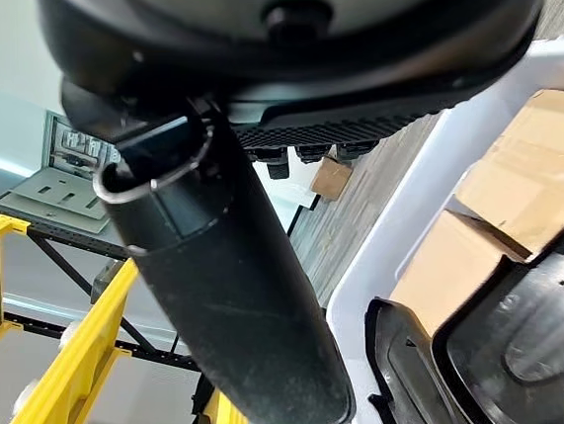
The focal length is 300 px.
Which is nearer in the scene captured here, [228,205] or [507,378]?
[228,205]

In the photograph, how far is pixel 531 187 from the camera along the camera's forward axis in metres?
0.376

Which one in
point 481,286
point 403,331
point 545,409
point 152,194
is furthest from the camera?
point 403,331

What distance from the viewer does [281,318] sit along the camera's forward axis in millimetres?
72

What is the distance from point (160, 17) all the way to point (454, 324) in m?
0.441

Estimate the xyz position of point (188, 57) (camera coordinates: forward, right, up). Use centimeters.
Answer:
(5.0, -1.6, 2.5)

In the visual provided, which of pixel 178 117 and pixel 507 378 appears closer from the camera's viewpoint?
pixel 178 117

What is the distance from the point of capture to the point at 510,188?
40.3cm

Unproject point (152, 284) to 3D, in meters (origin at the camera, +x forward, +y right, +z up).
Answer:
(0.066, -0.029, -0.016)

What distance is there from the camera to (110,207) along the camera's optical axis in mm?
58

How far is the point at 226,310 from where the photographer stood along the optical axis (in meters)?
0.067

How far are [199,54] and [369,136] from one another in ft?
0.160

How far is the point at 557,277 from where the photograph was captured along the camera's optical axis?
0.306 m

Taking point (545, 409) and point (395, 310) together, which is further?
point (395, 310)

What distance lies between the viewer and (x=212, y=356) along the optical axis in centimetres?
7.3

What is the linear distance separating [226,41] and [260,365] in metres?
0.072

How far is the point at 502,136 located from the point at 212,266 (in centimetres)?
52.8

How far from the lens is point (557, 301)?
296 millimetres

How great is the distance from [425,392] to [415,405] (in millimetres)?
26

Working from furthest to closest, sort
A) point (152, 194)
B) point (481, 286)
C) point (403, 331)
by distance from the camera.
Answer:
1. point (403, 331)
2. point (481, 286)
3. point (152, 194)

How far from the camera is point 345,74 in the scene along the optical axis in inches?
2.18

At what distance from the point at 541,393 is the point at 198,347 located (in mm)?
373

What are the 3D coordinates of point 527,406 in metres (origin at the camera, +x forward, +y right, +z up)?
(0.290, 0.243, -0.193)
